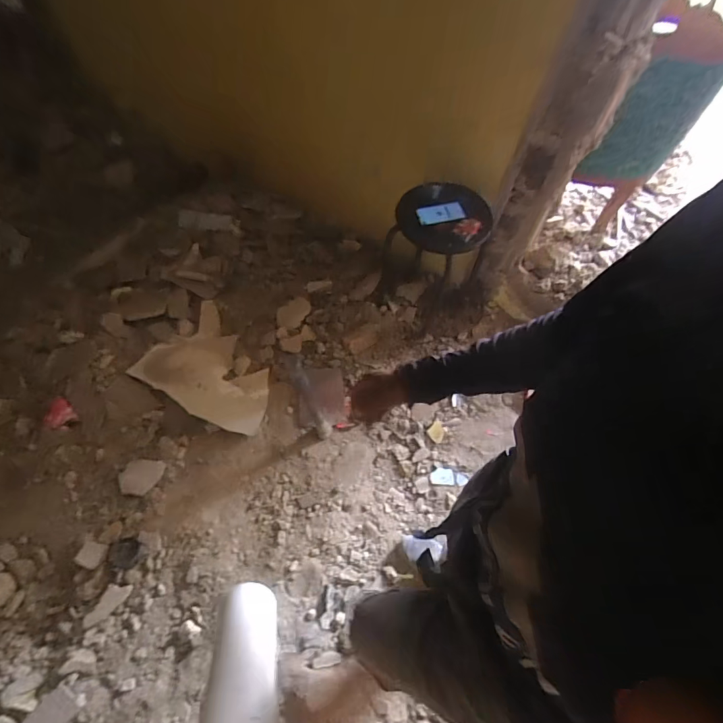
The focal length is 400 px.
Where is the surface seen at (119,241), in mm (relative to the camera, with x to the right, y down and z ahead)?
(-1162, -579, 1940)

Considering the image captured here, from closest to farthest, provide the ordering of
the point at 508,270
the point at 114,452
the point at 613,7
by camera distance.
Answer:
the point at 613,7, the point at 114,452, the point at 508,270

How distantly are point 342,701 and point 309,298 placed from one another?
4.466 ft

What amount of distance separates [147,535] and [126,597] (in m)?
0.18

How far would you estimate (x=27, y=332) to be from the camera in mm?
1591

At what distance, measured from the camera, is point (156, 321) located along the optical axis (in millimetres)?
1570

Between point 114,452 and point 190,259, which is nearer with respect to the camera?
point 114,452

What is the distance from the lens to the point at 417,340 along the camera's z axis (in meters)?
1.70

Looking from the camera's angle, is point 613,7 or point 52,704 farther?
point 52,704

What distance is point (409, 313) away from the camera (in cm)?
174.1

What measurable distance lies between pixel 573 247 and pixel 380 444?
3.775 feet

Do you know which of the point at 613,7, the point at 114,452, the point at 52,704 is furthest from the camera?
the point at 114,452

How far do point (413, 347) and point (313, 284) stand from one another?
0.50 metres

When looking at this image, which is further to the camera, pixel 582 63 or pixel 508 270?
pixel 508 270

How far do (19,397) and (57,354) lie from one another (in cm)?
20.3

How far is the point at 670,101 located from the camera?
1241mm

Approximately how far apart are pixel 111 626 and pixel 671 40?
2298mm

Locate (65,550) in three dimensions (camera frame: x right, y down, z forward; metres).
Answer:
(-0.957, 0.612, 1.307)

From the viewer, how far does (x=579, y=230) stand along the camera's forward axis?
1.78m

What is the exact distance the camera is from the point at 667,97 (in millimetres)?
1230

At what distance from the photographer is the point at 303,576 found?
4.243 feet

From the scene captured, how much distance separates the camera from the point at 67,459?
4.574ft

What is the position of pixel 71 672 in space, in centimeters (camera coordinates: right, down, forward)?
(-83.1, 89.1, 115.8)
